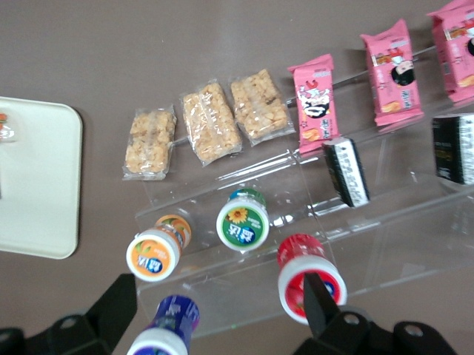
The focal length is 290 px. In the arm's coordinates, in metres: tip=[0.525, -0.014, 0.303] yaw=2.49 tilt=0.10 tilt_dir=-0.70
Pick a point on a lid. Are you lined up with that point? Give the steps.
Lid: at (242, 225)
Spot straight below the gripper: (244, 213)
Offset right in the image ≈ -0.002 m
Offset up in the image ≈ -0.013 m
Image right, in the arm's axes = (cos(yaw), sin(yaw)) = (cos(2.49), sin(2.49)) = (-0.795, 0.606)
Image up, in the arm's axes = (-sin(yaw), cos(yaw)) = (-0.606, -0.795)
Move = offset right × image right + offset up × image up = -0.002 × (-0.795, 0.606) + (-0.013) × (-0.606, -0.795) = (0.009, 0.009) m
Target = tip + move = (0.525, -0.014) + (0.009, 0.009) = (0.534, -0.005) m
Length of the move = √(0.009² + 0.009²) = 0.013 m
Lined up (within 0.02 m)? 0.013 < 0.02, so yes
